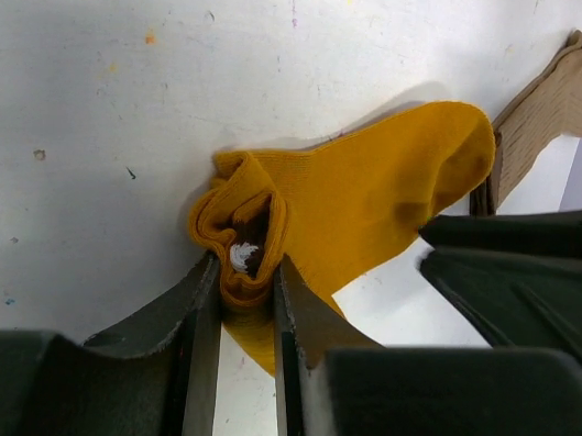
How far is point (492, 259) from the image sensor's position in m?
0.17

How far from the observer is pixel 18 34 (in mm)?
94

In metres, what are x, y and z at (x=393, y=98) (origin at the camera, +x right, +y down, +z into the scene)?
(0.050, -0.059, 0.213)

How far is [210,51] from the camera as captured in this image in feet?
0.43

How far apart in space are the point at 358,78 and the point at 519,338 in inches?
4.90

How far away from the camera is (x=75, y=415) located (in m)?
0.03

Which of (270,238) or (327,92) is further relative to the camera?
(327,92)

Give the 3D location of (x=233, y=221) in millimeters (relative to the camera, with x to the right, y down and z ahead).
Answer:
(-20, 1, 147)

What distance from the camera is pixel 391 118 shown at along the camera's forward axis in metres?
0.20

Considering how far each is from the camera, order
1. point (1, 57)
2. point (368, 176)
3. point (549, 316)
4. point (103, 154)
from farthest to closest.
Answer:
point (368, 176)
point (549, 316)
point (103, 154)
point (1, 57)

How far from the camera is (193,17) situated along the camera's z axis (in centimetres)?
12.4

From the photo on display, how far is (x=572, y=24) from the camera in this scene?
1.257 feet

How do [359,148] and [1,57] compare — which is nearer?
[1,57]

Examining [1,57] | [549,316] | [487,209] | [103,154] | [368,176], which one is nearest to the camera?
[1,57]

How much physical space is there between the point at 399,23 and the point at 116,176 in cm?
14.9

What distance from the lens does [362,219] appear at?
0.687 feet

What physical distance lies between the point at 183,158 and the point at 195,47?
34 mm

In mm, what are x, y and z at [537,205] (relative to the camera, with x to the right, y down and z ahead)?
(266, -13, 478)

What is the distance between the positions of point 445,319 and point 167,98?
1.020 feet

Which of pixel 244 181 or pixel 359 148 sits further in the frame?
pixel 359 148

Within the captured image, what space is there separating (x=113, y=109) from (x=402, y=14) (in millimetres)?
145

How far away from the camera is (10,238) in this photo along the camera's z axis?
105 mm
